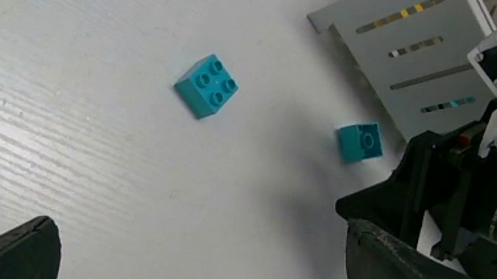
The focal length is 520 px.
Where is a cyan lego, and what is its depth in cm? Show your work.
Position in the image: (207, 87)
Edge pixels: (188, 106), (224, 70)
Apparent size = sqrt((224 - 188)^2 + (106 - 70)^2) = 51 px
Actual size ≈ 3.7 cm
Distance = focal length * actual size / apparent size = 520 * 3.7 / 51 = 37.7 cm
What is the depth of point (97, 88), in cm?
33.2
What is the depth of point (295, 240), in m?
0.423
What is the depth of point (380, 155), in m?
0.467
